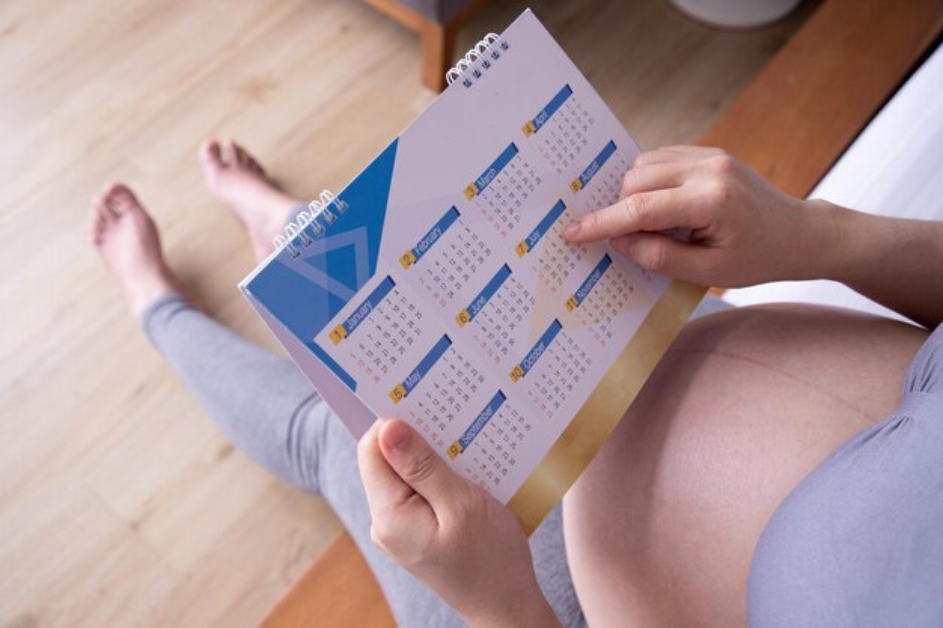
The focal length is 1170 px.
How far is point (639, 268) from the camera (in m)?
0.731
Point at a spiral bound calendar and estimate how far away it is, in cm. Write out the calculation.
Pixel: (479, 277)
Endpoints: (466, 476), (511, 24)
Size in pixels = √((511 - 466)² + (476 - 24)²) = 454 px
Actual size ≈ 25.5 cm
Distance from the camera = focal length × actual size / size in pixels = 1170 × 25.5 / 454 = 65.7 cm
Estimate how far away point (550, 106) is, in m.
0.694
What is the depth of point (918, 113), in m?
0.976
